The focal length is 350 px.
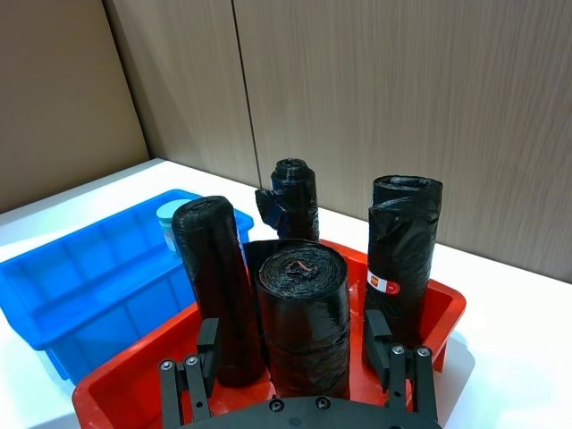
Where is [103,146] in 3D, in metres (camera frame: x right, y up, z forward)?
(-0.415, 0.158, 0.801)

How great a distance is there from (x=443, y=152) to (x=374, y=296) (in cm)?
21.9

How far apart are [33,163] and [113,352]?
22.60 inches

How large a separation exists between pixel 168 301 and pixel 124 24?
2.127ft

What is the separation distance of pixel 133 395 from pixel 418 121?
387mm

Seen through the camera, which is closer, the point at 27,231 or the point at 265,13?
the point at 265,13

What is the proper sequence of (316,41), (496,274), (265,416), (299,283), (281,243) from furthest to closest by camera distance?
(316,41) → (496,274) → (281,243) → (299,283) → (265,416)

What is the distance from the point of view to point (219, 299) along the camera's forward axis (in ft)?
0.829

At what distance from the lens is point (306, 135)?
0.527 meters

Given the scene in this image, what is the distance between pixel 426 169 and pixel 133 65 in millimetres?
671

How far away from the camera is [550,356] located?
0.293 meters

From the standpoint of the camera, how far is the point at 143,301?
1.085 feet

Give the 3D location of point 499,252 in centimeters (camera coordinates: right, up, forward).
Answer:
(24.7, -4.3, 40.2)

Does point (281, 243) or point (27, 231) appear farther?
point (27, 231)

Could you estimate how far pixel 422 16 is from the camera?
1.165 ft

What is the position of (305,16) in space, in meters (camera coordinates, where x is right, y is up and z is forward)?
(0.026, 0.253, 0.446)

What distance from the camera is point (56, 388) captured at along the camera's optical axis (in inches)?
12.41

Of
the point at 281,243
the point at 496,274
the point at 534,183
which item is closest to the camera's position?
the point at 281,243

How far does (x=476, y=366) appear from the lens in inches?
11.56

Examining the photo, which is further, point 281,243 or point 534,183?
point 534,183

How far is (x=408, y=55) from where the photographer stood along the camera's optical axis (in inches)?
14.98

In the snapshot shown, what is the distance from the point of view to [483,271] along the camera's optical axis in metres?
0.397

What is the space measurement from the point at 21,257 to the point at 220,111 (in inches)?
15.29
